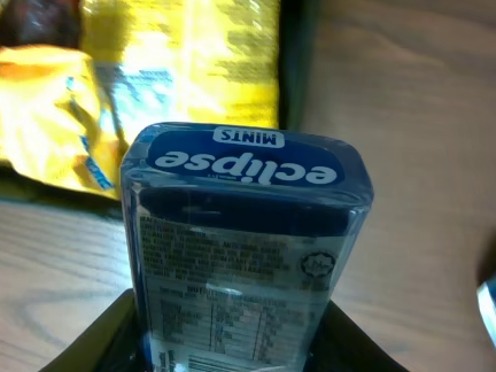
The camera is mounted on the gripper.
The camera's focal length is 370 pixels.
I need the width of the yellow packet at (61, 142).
~4.6 centimetres
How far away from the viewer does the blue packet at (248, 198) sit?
~5.4 centimetres
